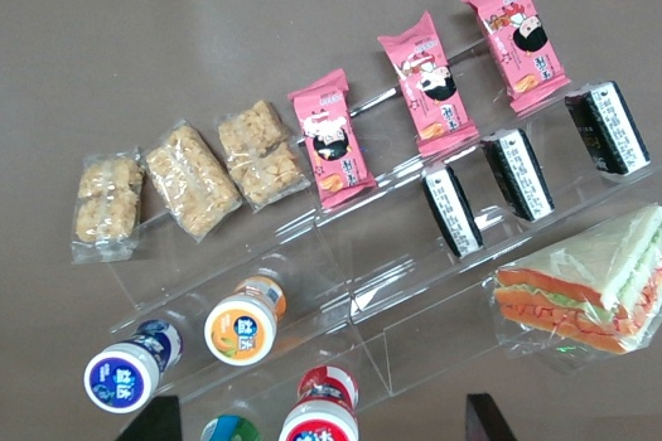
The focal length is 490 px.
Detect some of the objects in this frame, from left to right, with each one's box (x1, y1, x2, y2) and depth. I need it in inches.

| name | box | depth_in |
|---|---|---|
| white plastic object | [83, 320, 182, 413] | 15.5 |
| white plastic object | [204, 276, 285, 365] | 15.2 |
| pink snack packet | [287, 69, 376, 208] | 18.4 |
| pink snack packet | [378, 11, 478, 156] | 18.0 |
| black and white package | [422, 164, 483, 258] | 15.5 |
| black and white package | [482, 129, 554, 222] | 15.2 |
| black and white package | [565, 82, 649, 175] | 14.9 |

